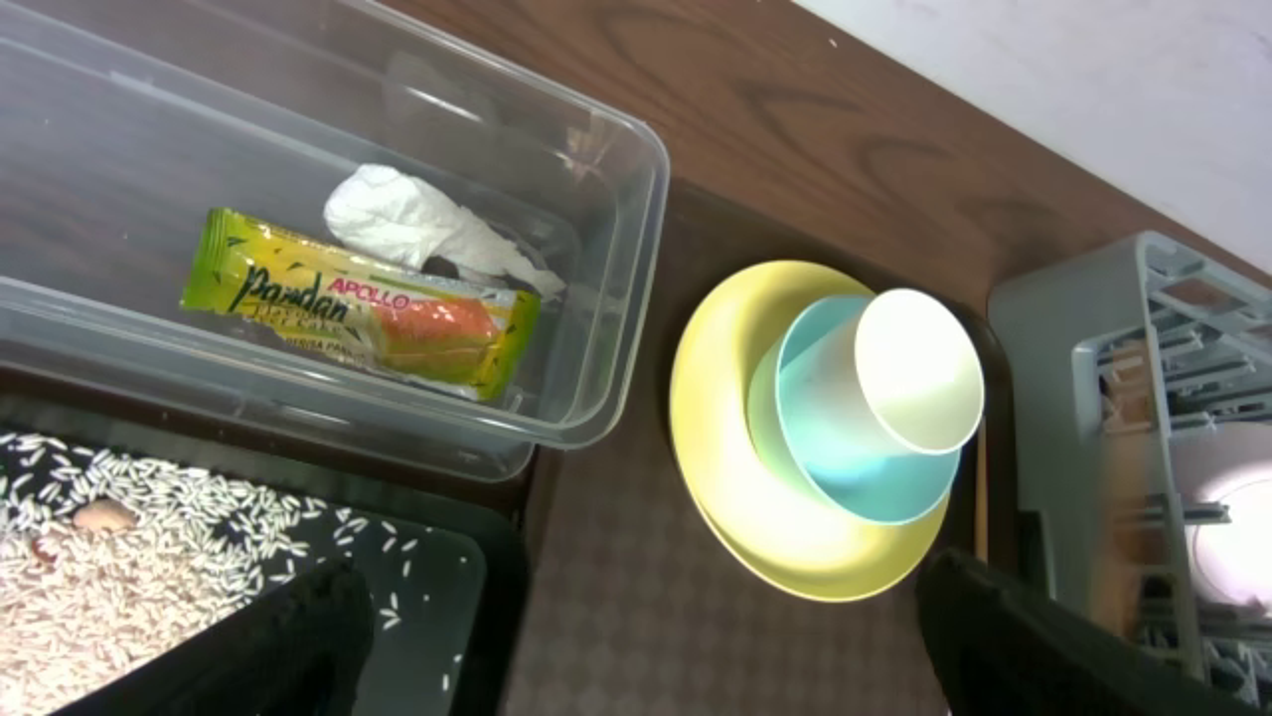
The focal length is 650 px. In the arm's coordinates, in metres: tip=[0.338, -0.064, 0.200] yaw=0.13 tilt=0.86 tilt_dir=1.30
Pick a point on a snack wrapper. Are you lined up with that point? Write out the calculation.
Snack wrapper: at (418, 327)
Going straight down, the gripper lands at: (437, 574)
Gap right in the picture ~ -0.022 m
Gap up in the picture ~ 0.100 m
Picture right, in the arm's axes = (cos(yaw), sin(yaw)) = (cos(0.13), sin(0.13)) = (0.992, 0.130)
Picture up, in the arm's axes = (-sin(yaw), cos(yaw)) = (-0.130, 0.992)
Move = gap right * picture right + gap up * picture up = -0.022 * (0.992, 0.130) + 0.100 * (-0.130, 0.992) = (-0.035, 0.096) m
Target = tip + move = (0.338, -0.064) + (-0.035, 0.096) = (0.303, 0.032) m
Distance to move = sqrt((-0.035)**2 + 0.096**2) = 0.102 m
Lined up (within 0.02 m)? 0.102 >= 0.02, so no
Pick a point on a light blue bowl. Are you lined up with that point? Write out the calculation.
Light blue bowl: at (889, 488)
Going straight down, the gripper lands at: (437, 574)
Gap right in the picture ~ 0.213 m
Gap up in the picture ~ 0.044 m
Picture right, in the arm's axes = (cos(yaw), sin(yaw)) = (cos(0.13), sin(0.13)) = (0.992, 0.130)
Picture up, in the arm's axes = (-sin(yaw), cos(yaw)) = (-0.130, 0.992)
Move = gap right * picture right + gap up * picture up = 0.213 * (0.992, 0.130) + 0.044 * (-0.130, 0.992) = (0.206, 0.071) m
Target = tip + move = (0.338, -0.064) + (0.206, 0.071) = (0.544, 0.007) m
Distance to move = sqrt(0.206**2 + 0.071**2) = 0.218 m
Lined up (within 0.02 m)? 0.218 >= 0.02, so no
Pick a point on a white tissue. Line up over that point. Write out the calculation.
White tissue: at (394, 219)
Going straight down, the gripper lands at: (437, 574)
Gap right in the picture ~ -0.038 m
Gap up in the picture ~ 0.144 m
Picture right, in the arm's axes = (cos(yaw), sin(yaw)) = (cos(0.13), sin(0.13)) = (0.992, 0.130)
Picture up, in the arm's axes = (-sin(yaw), cos(yaw)) = (-0.130, 0.992)
Move = gap right * picture right + gap up * picture up = -0.038 * (0.992, 0.130) + 0.144 * (-0.130, 0.992) = (-0.056, 0.138) m
Target = tip + move = (0.338, -0.064) + (-0.056, 0.138) = (0.282, 0.074) m
Distance to move = sqrt((-0.056)**2 + 0.138**2) = 0.149 m
Already lined up (within 0.02 m)? 0.149 >= 0.02, so no
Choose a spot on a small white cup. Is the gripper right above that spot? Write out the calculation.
Small white cup: at (885, 384)
Going straight down, the gripper lands at: (437, 574)
Gap right in the picture ~ 0.175 m
Gap up in the picture ~ 0.084 m
Picture right, in the arm's axes = (cos(yaw), sin(yaw)) = (cos(0.13), sin(0.13)) = (0.992, 0.130)
Picture up, in the arm's axes = (-sin(yaw), cos(yaw)) = (-0.130, 0.992)
Move = gap right * picture right + gap up * picture up = 0.175 * (0.992, 0.130) + 0.084 * (-0.130, 0.992) = (0.163, 0.106) m
Target = tip + move = (0.338, -0.064) + (0.163, 0.106) = (0.501, 0.042) m
Distance to move = sqrt(0.163**2 + 0.106**2) = 0.194 m
Lined up (within 0.02 m)? 0.194 >= 0.02, so no
